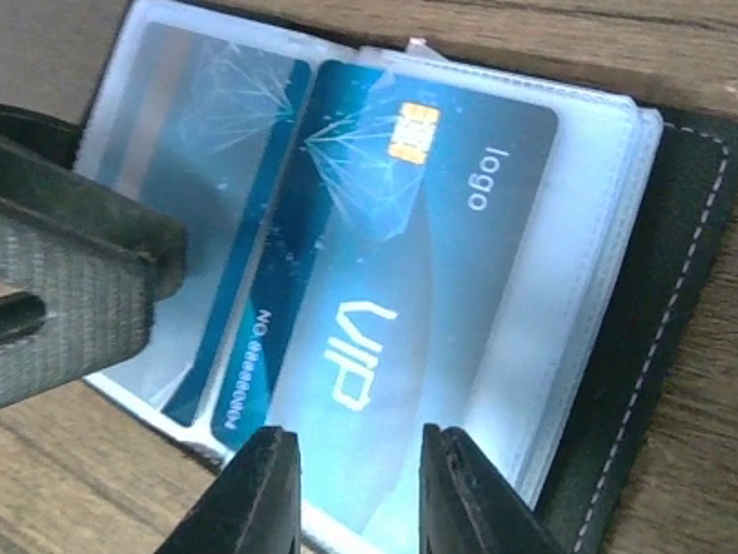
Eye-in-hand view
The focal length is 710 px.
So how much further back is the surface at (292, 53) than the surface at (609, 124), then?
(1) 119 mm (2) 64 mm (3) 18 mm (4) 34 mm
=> 4
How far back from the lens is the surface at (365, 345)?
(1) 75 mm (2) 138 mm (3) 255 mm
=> 2
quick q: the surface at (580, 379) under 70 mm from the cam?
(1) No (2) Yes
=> 1
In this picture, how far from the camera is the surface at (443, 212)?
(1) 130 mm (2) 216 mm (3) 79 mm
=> 1
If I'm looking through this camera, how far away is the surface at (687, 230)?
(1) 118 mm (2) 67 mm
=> 1
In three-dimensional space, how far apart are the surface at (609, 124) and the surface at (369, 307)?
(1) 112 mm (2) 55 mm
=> 2
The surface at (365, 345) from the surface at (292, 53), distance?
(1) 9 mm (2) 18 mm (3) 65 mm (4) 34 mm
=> 3
